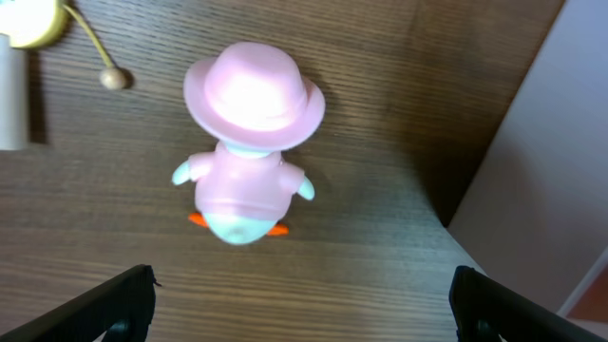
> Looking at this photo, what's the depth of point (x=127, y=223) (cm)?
That's 20.6 cm.
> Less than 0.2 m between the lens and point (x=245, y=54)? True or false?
true
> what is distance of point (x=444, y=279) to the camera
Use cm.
I'd estimate 25.5 cm.
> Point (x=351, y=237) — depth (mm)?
Approximately 229 mm.
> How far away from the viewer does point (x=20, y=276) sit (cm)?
I'd say 21.5 cm.
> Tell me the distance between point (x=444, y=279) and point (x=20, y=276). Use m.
It comes to 0.319 m.
